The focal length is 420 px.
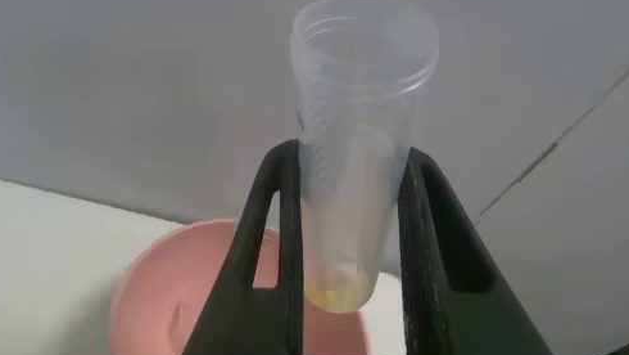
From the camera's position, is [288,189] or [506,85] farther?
[506,85]

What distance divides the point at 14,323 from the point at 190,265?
0.348ft

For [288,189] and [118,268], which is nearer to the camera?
[288,189]

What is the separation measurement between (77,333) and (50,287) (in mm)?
37

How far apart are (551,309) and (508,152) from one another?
272 millimetres

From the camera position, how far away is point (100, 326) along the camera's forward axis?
0.266 metres

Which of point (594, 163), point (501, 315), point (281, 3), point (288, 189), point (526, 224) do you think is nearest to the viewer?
point (501, 315)

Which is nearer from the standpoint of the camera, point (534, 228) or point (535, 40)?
point (535, 40)

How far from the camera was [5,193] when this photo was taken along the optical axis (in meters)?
0.296

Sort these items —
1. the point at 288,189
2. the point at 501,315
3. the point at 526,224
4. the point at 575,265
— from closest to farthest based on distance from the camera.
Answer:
the point at 501,315
the point at 288,189
the point at 526,224
the point at 575,265

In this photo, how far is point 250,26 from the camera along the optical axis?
0.791 feet

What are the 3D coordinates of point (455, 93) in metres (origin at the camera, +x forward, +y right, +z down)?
(0.278, 0.094, -0.056)

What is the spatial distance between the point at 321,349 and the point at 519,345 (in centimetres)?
22.2

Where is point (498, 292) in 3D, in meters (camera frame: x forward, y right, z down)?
(0.079, 0.035, 0.022)

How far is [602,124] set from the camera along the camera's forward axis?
0.300 m

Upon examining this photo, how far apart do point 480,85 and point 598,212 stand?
0.195m

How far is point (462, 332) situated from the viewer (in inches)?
2.82

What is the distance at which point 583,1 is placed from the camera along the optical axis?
0.778 feet

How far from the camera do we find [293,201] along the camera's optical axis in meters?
0.106

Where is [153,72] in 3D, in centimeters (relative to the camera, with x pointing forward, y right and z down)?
(25.7, -10.0, -6.5)

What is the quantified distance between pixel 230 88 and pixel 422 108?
13.0 cm

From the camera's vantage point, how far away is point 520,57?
0.857ft

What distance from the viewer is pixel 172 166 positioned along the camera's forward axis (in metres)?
0.309
